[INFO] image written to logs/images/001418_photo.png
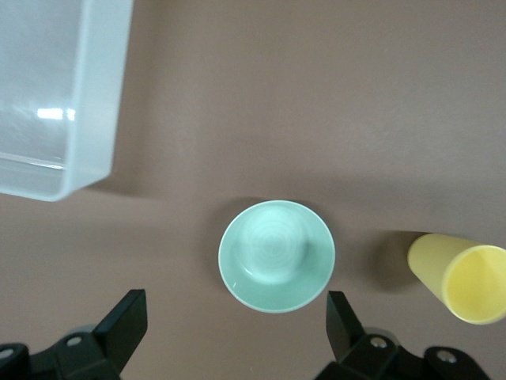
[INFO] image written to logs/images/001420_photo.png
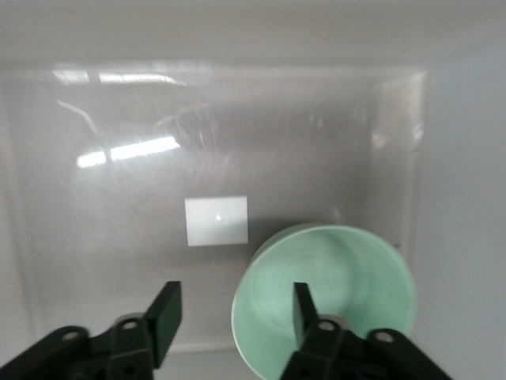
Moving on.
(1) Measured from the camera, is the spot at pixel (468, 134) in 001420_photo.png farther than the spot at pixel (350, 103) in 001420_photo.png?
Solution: no
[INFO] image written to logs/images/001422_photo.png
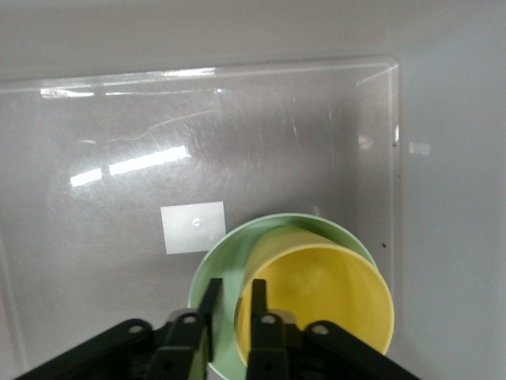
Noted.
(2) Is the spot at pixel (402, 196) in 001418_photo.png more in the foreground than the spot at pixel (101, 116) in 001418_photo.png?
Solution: no
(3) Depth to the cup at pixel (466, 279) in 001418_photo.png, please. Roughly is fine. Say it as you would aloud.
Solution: three hundred thirty-two millimetres
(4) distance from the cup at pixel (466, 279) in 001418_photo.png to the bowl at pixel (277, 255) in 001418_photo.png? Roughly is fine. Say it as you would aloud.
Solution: two hundred eight millimetres
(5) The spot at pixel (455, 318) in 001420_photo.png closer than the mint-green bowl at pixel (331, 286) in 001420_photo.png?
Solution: yes
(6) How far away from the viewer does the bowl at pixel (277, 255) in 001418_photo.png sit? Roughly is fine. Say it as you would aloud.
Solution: three hundred fifty-six millimetres
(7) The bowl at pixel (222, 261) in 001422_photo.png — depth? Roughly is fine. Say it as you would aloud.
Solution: two hundred seven millimetres
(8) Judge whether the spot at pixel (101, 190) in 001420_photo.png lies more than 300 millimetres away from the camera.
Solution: no
